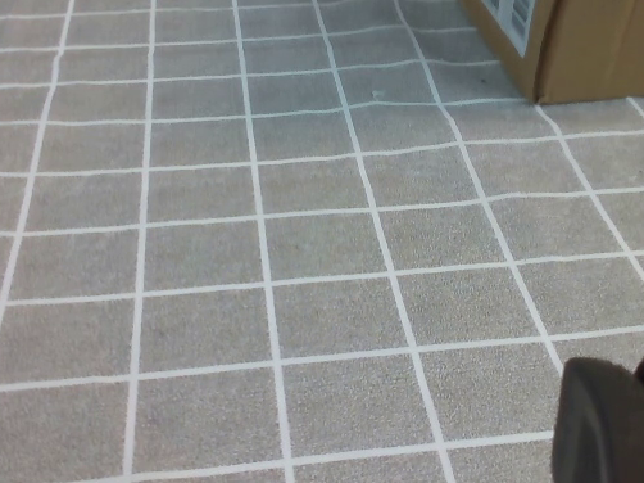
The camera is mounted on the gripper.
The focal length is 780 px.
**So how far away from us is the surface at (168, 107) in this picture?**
Measured from the camera, the surface at (168, 107) is 15.5 in away.

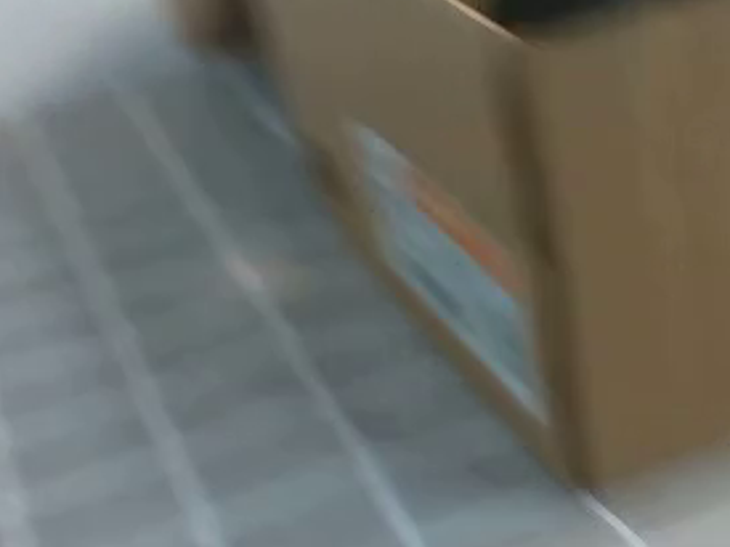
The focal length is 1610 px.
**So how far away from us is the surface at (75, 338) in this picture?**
Measured from the camera, the surface at (75, 338) is 21.8 in away.

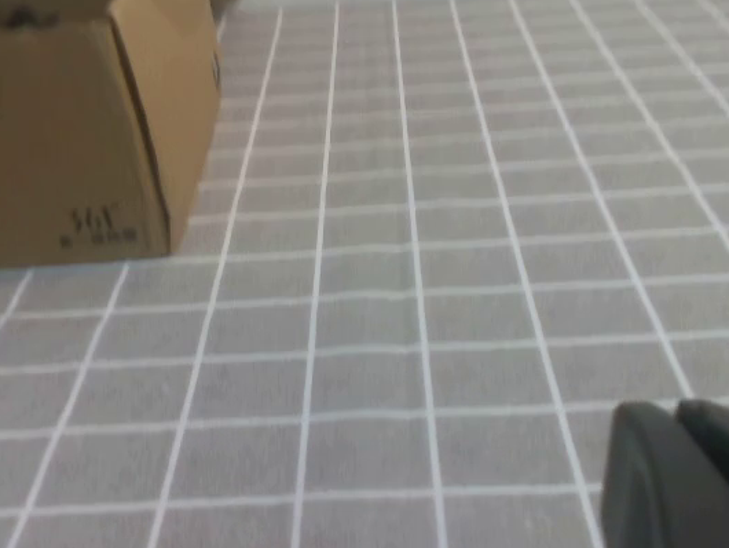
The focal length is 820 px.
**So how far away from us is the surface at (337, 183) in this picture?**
Measured from the camera, the surface at (337, 183) is 18.4 in away.

